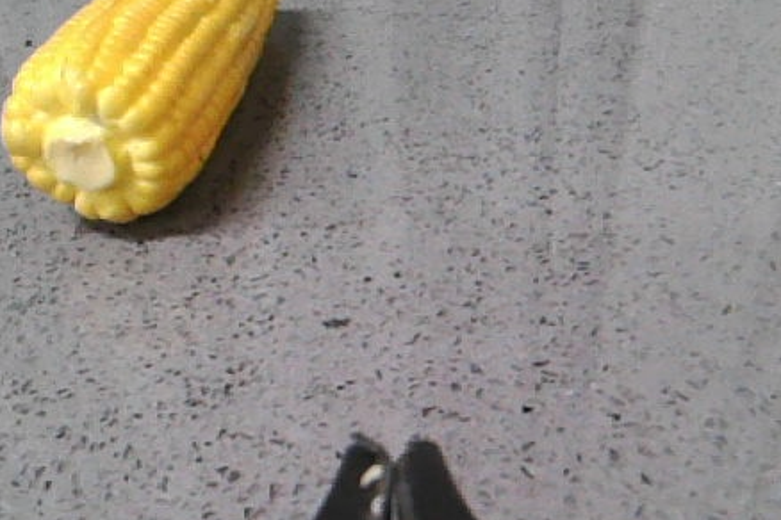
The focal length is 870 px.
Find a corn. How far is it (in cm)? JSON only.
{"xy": [145, 70], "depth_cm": 21.7}
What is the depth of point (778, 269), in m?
0.213
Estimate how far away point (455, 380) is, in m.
0.188
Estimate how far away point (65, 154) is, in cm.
21.6
